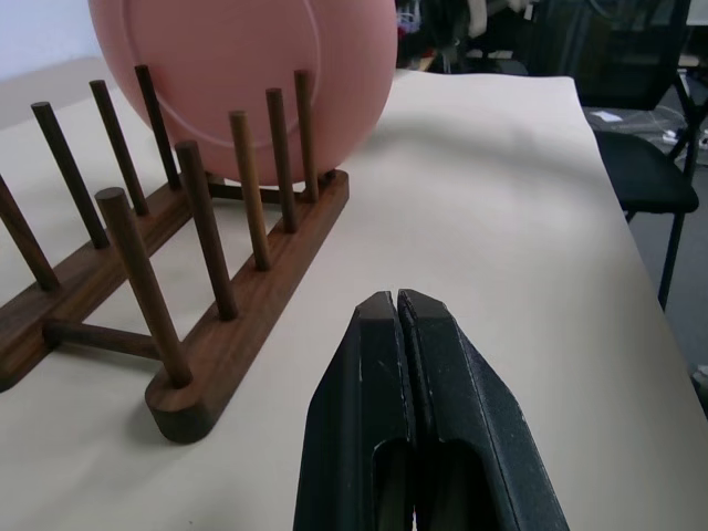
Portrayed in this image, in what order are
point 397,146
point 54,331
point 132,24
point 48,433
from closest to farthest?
1. point 48,433
2. point 54,331
3. point 132,24
4. point 397,146

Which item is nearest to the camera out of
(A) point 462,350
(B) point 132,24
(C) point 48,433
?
(A) point 462,350

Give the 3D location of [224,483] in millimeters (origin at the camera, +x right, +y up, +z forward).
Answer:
(-45, -75, 151)

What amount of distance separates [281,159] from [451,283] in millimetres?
112

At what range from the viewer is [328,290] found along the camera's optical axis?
23.6 cm

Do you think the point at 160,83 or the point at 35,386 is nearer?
the point at 35,386

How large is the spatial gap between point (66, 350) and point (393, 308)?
0.614 feet

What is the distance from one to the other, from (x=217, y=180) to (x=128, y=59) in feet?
0.305

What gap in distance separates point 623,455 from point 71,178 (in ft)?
0.897

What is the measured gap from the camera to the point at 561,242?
27.1 centimetres

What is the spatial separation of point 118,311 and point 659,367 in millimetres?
260

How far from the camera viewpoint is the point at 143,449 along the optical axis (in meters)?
0.162

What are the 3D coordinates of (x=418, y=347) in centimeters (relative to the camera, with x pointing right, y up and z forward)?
(1.1, -1.3, 7.3)

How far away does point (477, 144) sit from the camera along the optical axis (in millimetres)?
400

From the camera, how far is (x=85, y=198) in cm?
22.7

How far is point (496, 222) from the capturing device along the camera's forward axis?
0.290 meters

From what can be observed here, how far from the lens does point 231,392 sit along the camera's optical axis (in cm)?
17.9

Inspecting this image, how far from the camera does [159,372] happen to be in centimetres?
16.7

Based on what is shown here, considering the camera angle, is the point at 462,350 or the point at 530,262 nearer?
the point at 462,350

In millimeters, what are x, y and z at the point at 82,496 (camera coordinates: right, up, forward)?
(-93, -78, 148)

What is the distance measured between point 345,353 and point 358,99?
0.678ft

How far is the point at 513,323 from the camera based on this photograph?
0.701ft
